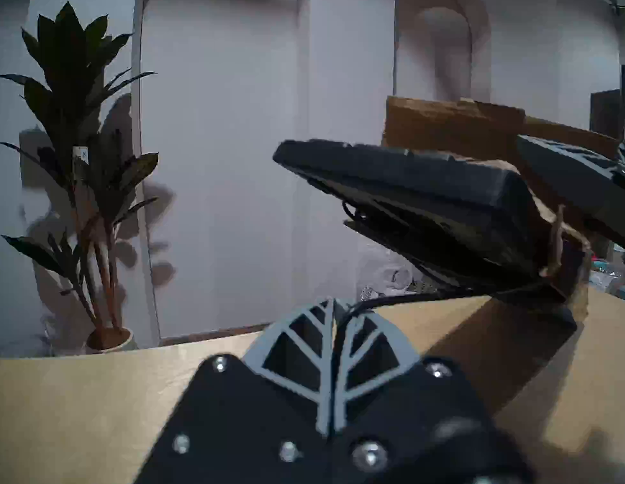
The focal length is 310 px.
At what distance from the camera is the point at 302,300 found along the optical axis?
1.869m

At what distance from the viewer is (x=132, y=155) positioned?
1.297m

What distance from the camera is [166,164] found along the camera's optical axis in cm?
153.3

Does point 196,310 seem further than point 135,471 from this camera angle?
Yes

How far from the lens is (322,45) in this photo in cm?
143.4

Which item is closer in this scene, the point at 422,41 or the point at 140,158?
the point at 140,158

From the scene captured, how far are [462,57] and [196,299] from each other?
2353 millimetres

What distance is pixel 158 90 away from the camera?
4.682 ft

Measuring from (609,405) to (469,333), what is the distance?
0.673 feet

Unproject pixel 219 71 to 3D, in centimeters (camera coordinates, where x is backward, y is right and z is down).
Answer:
(-149.0, -48.2, -85.6)

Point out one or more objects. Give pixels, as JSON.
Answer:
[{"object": "keyboard", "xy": [412, 181]}]

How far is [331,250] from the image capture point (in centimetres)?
174.0

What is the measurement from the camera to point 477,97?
6.461 feet

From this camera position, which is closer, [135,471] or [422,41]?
[135,471]

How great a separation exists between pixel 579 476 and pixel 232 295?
5.784 feet

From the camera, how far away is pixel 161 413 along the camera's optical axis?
0.320 meters

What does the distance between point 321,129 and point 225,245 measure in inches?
32.07

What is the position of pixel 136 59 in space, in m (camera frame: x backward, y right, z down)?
(-1.284, -0.814, -0.816)
